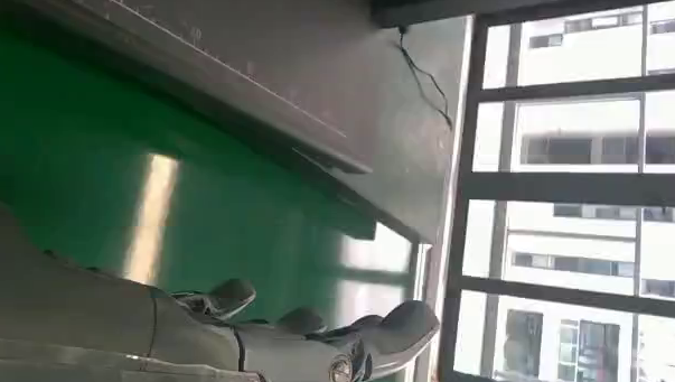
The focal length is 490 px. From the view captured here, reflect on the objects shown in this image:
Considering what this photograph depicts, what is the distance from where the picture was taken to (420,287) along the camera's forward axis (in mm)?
824

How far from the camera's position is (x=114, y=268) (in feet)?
1.005

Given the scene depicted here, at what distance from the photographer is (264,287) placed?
450 millimetres

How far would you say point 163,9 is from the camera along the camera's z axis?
25.9cm
